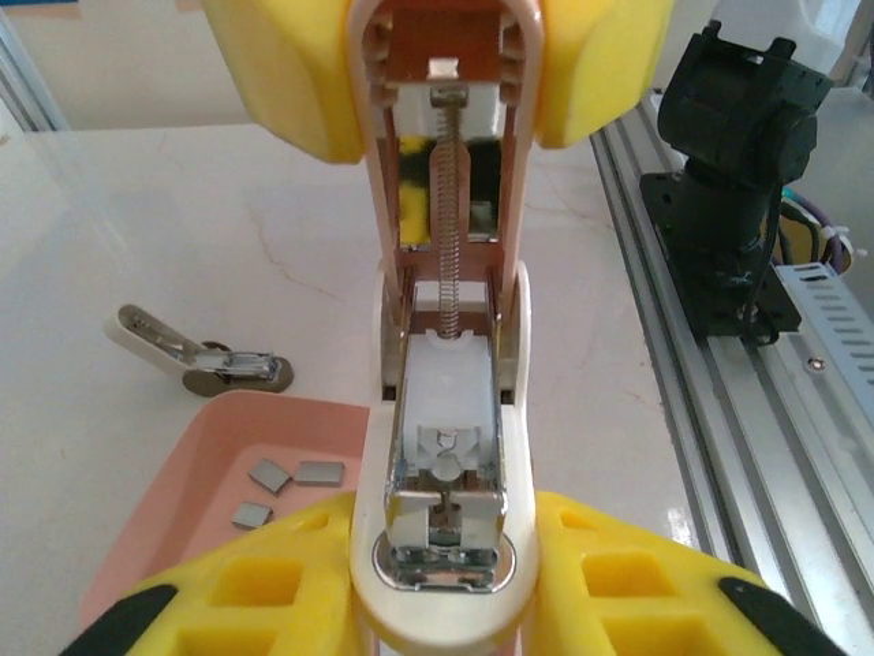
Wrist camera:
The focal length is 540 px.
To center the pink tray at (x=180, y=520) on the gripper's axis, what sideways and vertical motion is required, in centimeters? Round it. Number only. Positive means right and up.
(-14, -14)
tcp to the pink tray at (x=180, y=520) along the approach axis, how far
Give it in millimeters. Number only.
135
